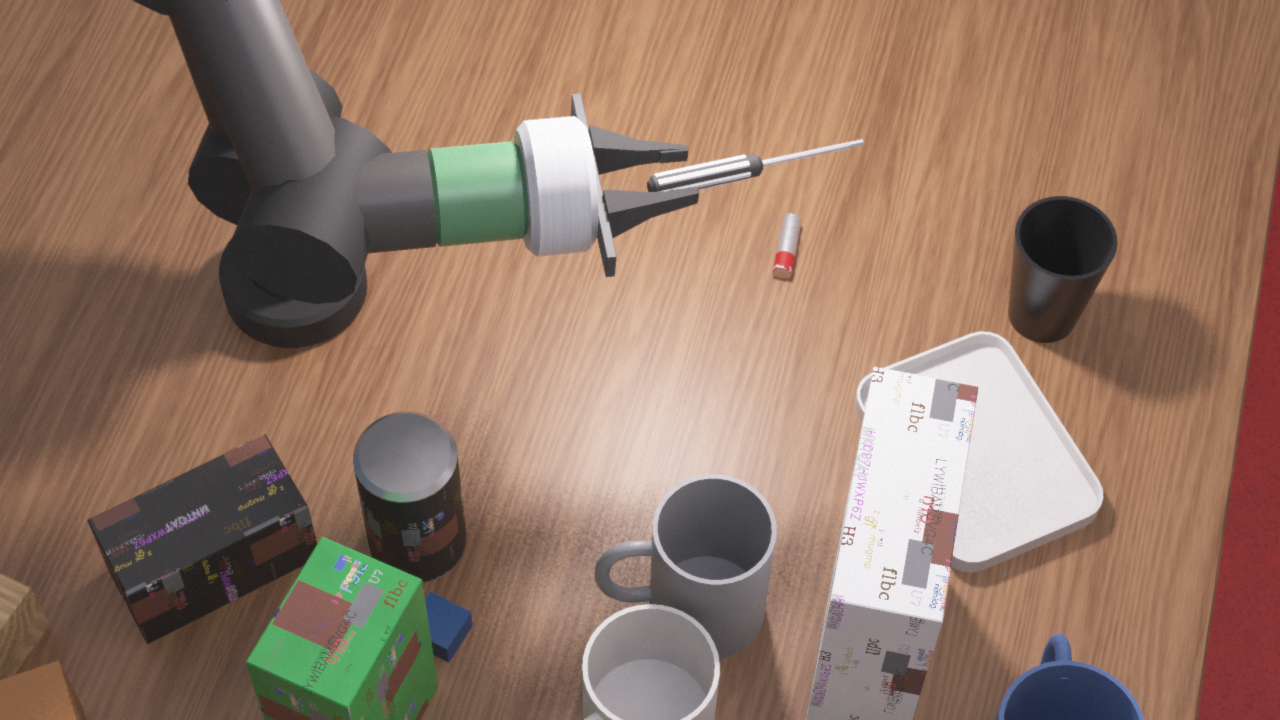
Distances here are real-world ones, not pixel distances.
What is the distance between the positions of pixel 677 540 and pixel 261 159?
37.6 cm

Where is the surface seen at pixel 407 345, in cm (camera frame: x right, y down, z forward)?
(-16.7, -1.0, 156.6)

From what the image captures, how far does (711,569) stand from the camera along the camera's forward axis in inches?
57.87

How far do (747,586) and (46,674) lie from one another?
1.431ft

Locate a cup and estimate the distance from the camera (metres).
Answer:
[1060,250], 1.565 metres

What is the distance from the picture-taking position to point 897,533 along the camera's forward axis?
1241 mm

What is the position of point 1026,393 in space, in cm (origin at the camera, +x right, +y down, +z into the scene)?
(27.4, 2.4, 154.9)

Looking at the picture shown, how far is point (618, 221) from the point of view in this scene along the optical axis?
1.333 m

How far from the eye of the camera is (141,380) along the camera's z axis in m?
1.547

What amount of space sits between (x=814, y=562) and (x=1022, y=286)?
245mm

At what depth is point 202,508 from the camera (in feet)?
4.629

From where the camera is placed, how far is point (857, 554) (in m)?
1.234

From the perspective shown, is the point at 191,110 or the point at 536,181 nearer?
the point at 536,181

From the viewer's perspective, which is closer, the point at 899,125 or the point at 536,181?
the point at 536,181

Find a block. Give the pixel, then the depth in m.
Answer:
(446, 625), 1.425 m

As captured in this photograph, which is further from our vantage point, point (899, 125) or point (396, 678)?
point (899, 125)

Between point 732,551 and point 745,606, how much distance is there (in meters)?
0.081

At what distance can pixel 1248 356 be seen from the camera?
1.573 metres

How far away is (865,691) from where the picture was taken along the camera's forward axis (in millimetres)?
1309
